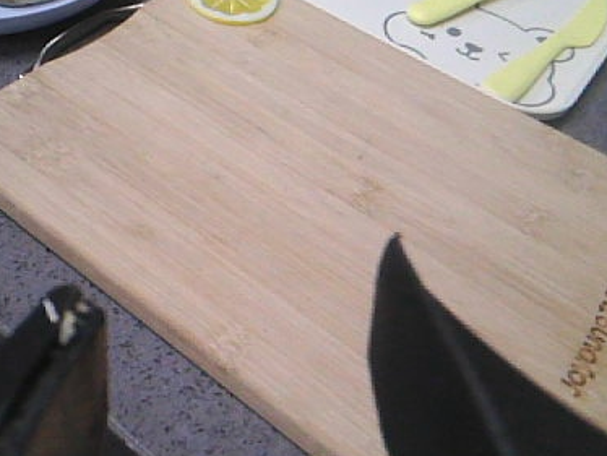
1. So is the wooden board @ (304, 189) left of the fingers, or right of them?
right
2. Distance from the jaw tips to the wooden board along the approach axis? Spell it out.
twenty-six centimetres
